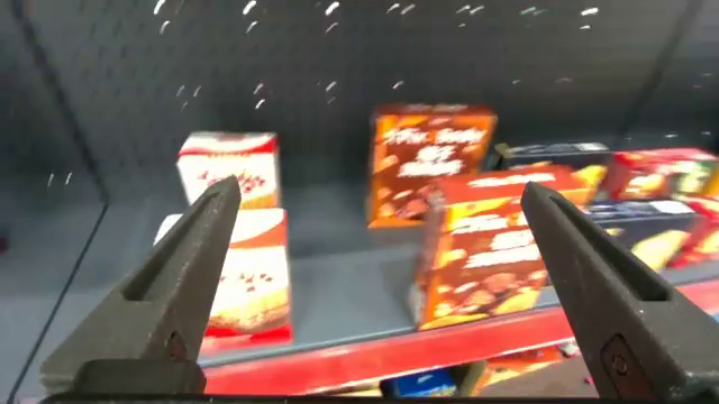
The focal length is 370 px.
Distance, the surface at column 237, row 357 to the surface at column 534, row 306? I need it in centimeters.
Approx. 36.5 cm

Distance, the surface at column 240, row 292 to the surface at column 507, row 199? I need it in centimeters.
Approx. 27.6 cm

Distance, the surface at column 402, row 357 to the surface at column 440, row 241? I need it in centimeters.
Approx. 15.5 cm

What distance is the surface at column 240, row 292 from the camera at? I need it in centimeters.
Approx. 35.8 cm

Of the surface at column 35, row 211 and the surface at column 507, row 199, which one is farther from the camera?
The surface at column 35, row 211

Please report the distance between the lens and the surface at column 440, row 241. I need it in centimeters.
Approx. 37.2 cm

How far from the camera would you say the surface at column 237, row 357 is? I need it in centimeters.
Approx. 38.7 cm

